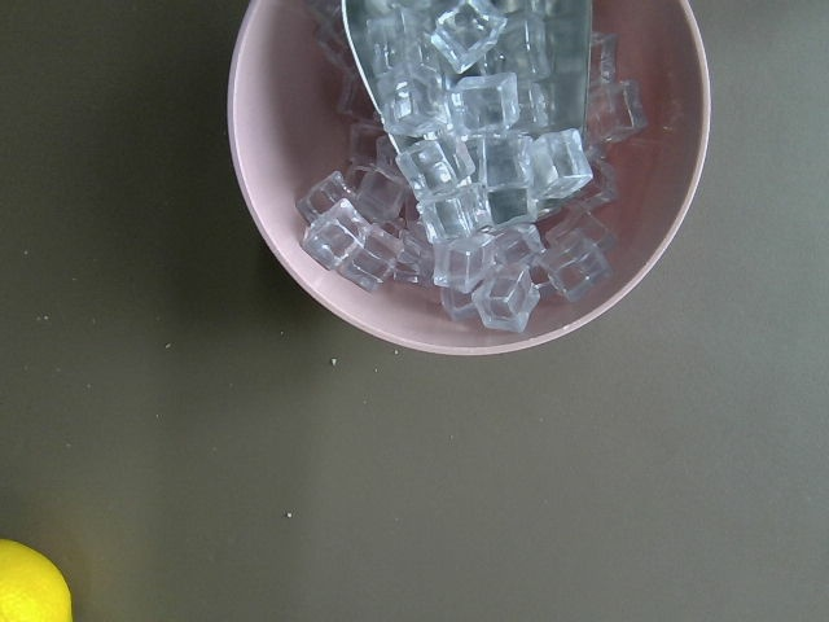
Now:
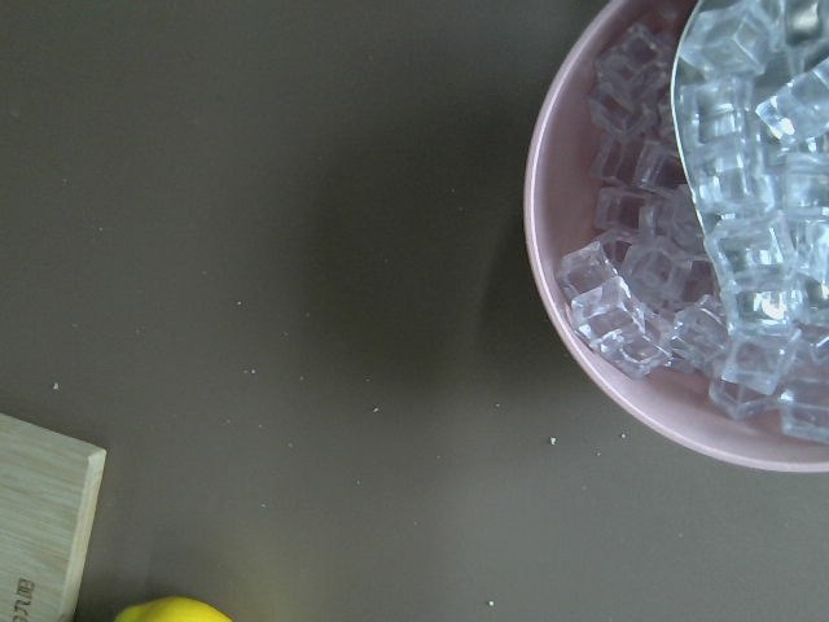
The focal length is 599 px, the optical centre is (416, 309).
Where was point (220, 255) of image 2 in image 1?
[2, 206]
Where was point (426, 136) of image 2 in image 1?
[194, 82]
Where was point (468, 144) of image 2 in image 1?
hidden
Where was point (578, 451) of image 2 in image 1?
[358, 369]
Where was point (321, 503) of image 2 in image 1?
[124, 438]
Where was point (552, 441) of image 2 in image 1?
[333, 362]
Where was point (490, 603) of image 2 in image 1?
[288, 515]
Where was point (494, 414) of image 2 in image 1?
[279, 341]
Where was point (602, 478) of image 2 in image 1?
[382, 392]
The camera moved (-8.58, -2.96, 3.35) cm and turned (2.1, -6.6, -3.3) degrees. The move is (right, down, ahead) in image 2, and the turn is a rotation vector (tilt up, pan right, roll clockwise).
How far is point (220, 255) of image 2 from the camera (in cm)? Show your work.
In image 1: (2, 206)
Lens distortion: small
Without the rotation = (2, 206) rotated by (-2.1, 6.6, 3.3) degrees = (104, 215)
Shift in x = 104 - 220 = -116 px
Pixels from centre = 104 - 416 = -312 px
Depth = (focal length · move right - pixels from centre · move ahead) / shift = (599 · (-8.58) - (-312) · 3.35) / (-116) = (-5139.42 - (-1045.2)) / (-116) = -4094.22 / (-116) = 35.3 cm
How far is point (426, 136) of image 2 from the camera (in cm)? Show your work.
In image 1: (194, 82)
Lens distortion: small
Without the rotation = (194, 82) rotated by (-2.1, 6.6, 3.3) degrees = (284, 104)
Shift in x = 284 - 426 = -142 px
Pixels from centre = 284 - 416 = -132 px
Depth = (focal length · move right - pixels from centre · move ahead) / shift = (599 · (-8.58) - (-132) · 3.35) / (-142) = (-5139.42 - (-442.2)) / (-142) = -4697.22 / (-142) = 33.1 cm
